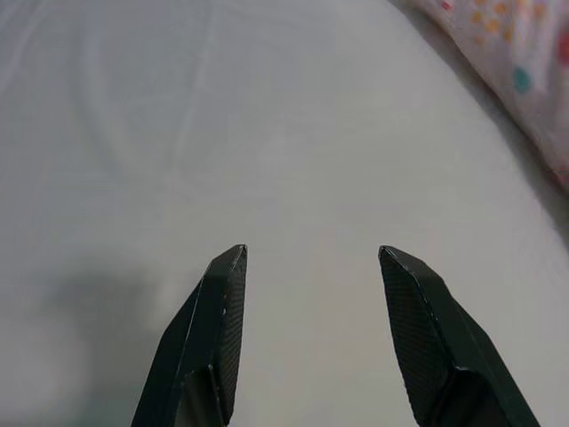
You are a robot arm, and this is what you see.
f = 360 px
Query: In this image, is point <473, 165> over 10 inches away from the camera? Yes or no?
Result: Yes
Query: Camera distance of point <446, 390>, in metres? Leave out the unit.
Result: 0.069
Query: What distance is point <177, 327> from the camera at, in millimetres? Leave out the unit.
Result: 75
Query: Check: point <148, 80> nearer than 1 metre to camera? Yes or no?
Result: Yes
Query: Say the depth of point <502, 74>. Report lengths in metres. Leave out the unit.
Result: 0.422
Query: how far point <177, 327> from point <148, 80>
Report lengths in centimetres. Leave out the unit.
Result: 44.3
